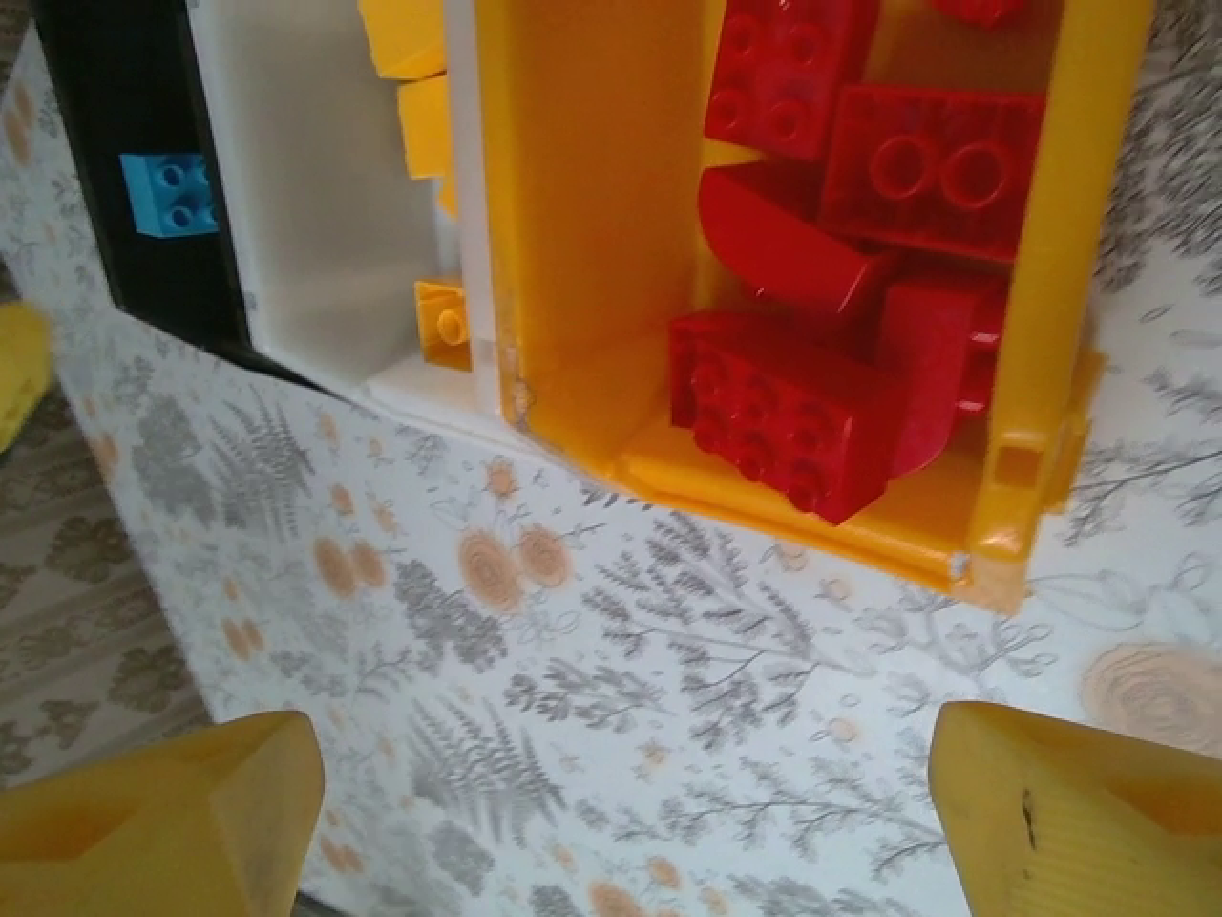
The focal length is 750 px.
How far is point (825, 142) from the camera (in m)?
0.173
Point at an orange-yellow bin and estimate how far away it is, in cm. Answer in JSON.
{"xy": [596, 86], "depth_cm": 17.3}
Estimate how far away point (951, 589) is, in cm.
17.6
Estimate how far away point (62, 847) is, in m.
0.071
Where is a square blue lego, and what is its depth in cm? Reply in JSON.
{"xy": [167, 186], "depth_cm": 30.2}
